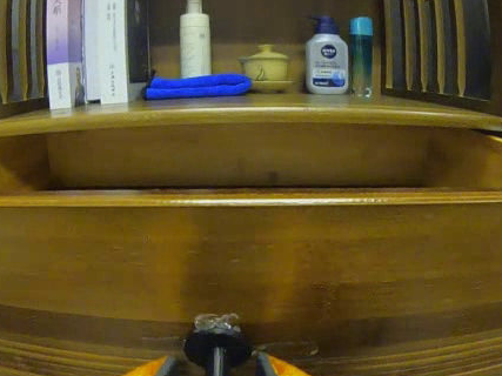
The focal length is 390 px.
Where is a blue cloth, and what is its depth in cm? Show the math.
Location: (198, 86)
Edge pixels: (144, 89), (251, 83)
Size in the image = sqrt((251 - 144)^2 + (89 - 83)^2) = 107 px
Physical size: about 13.7 cm
Depth = focal length * physical size / size in the image = 390 * 13.7 / 107 = 49.9 cm
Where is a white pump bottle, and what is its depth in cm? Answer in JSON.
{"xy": [195, 32], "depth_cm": 48.6}
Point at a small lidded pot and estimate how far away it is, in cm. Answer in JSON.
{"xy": [268, 67], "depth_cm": 51.2}
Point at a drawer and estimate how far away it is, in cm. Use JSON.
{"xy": [241, 279], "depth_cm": 14.5}
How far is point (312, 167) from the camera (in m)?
0.444
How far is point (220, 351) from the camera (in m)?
0.137
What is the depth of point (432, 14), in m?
0.380
